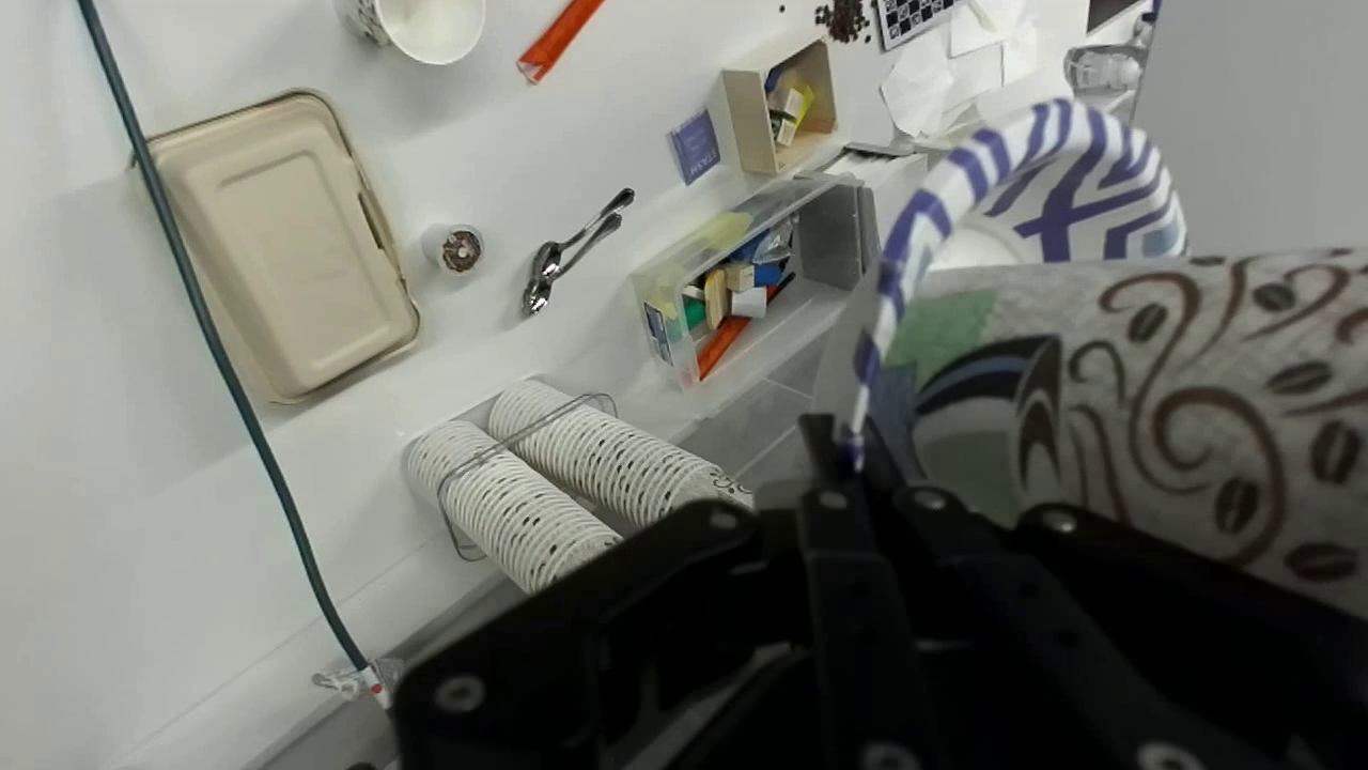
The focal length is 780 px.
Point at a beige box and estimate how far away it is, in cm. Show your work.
Pixel: (799, 51)
Endpoints: (769, 44), (796, 163)
Span in the image = sqrt((796 - 769)^2 + (163 - 44)^2) = 122 px
Actual span: about 15.0 cm
Depth = focal length * actual span / span in the image = 780 * 15.0 / 122 = 95.9 cm
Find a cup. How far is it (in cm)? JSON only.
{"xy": [444, 33], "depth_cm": 61.1}
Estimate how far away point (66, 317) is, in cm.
58.5
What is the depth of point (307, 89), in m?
0.609
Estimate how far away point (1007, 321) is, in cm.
15.8
